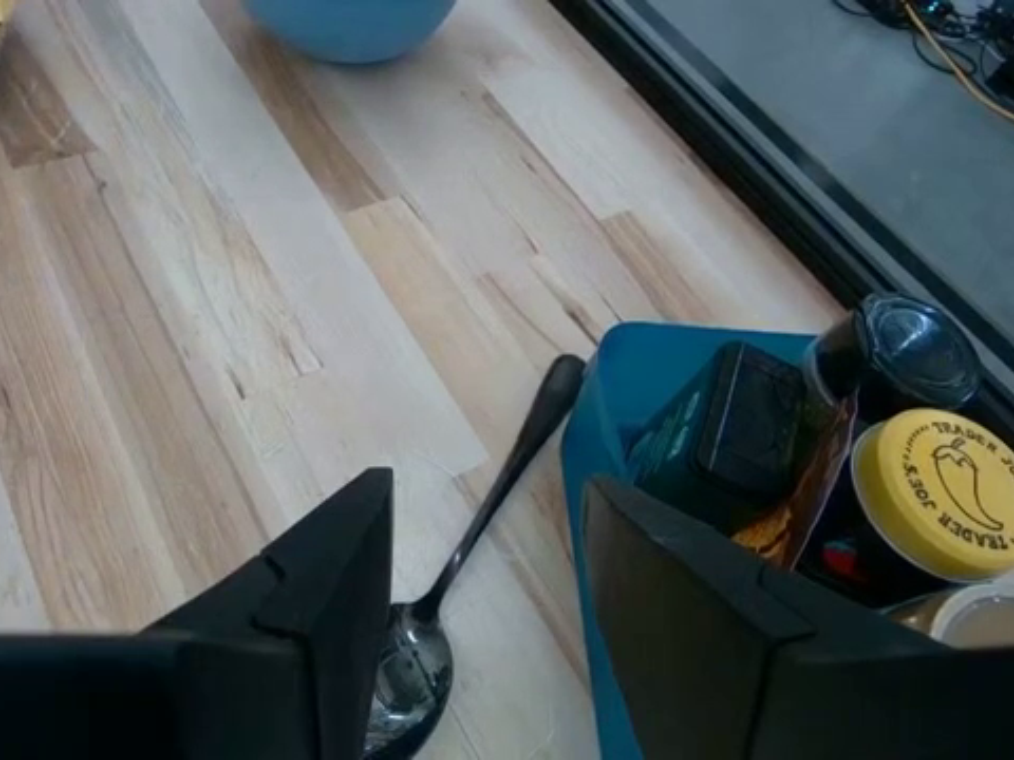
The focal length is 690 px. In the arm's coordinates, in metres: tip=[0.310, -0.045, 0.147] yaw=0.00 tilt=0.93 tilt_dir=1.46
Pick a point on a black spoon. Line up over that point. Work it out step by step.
Black spoon: pixel (415, 676)
Spot straight below the gripper: (395, 663)
Gap right in the picture ≈ 0.007 m
Gap up in the picture ≈ -0.004 m
Picture right, in the arm's axes = (cos(yaw), sin(yaw)) = (cos(0.00), sin(0.00)) = (1.000, 0.000)
Picture up, in the arm's axes = (-sin(yaw), cos(yaw)) = (0.000, 1.000)
Move = gap right × picture right + gap up × picture up = 0.007 × (1.000, 0.000) + (-0.004) × (0.000, 1.000) = (0.007, -0.004) m
Target = tip + move = (0.310, -0.045) + (0.007, -0.004) = (0.317, -0.049) m
Length of the move = √(0.007² + (-0.004)²) = 0.008 m
Lined up to begin with (within 0.02 m)? 0.008 < 0.02, so yes
